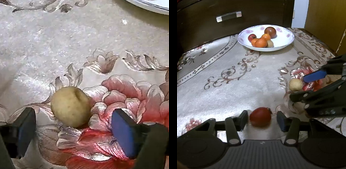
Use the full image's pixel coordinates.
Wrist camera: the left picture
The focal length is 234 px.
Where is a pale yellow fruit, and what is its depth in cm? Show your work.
Position in the image: (71, 106)
Endpoints: (59, 121), (83, 92)
Size in the image = √((83 − 59)² + (121 − 92)²) = 38 px
Real size ≈ 2.4 cm
Distance from the camera = focal length × real size / size in the image = 234 × 2.4 / 38 = 14.8 cm
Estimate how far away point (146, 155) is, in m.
0.070
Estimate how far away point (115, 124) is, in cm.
12.3
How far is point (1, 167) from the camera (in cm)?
6.3
